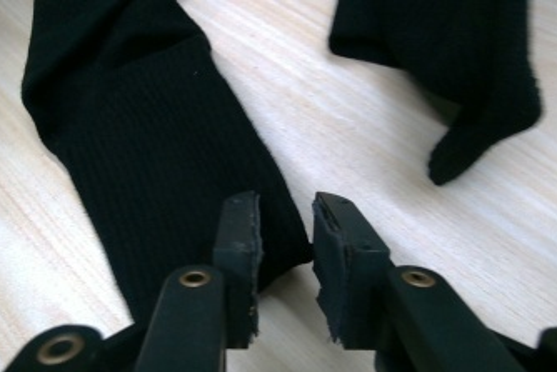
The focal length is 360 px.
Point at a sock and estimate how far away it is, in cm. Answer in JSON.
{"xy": [145, 130], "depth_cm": 13.5}
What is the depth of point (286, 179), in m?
0.136
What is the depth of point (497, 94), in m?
0.094
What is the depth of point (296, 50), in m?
0.157
